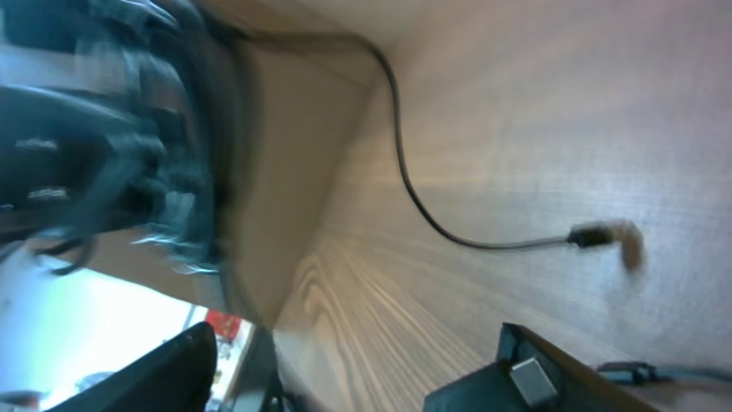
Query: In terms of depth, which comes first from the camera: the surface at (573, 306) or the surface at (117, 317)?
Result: surface at (573, 306)
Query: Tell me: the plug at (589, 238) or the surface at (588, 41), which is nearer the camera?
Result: plug at (589, 238)
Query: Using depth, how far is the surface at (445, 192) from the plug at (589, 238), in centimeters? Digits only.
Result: 18.6
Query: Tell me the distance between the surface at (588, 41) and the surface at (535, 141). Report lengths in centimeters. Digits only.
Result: 8.2
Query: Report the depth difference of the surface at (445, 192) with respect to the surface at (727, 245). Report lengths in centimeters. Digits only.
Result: 23.8
